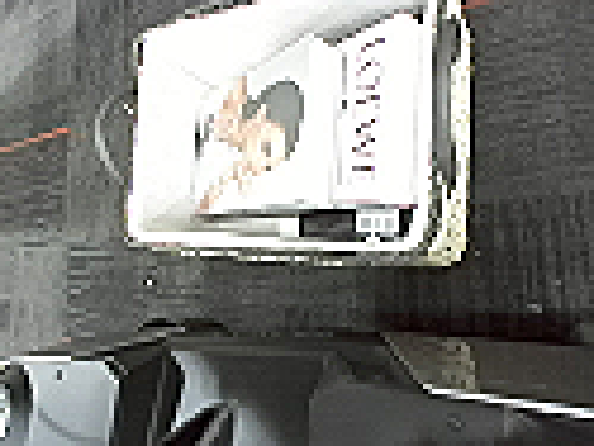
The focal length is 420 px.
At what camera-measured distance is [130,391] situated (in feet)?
1.22

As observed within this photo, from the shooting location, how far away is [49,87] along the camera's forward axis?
0.95 m

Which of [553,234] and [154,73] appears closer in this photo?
[553,234]

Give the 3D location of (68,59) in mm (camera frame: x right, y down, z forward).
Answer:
(-510, -367, 927)

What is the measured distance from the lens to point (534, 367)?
0.870ft

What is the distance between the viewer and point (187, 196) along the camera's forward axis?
1.970ft

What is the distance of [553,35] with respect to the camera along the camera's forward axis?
0.46m

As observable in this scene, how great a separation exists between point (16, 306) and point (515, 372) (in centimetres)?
101.5

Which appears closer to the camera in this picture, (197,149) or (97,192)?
(197,149)

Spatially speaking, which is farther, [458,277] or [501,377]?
[458,277]

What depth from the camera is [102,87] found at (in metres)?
0.86

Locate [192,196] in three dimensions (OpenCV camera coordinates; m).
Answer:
(-0.153, -0.038, 0.607)

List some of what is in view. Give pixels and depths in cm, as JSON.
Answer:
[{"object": "magazine", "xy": [306, 125], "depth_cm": 40.4}]

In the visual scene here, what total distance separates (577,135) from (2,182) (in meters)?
1.17

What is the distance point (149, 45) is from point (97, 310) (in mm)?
509

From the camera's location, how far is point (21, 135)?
3.260ft

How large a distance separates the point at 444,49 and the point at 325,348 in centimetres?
27.4

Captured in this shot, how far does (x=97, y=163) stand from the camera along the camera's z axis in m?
0.84
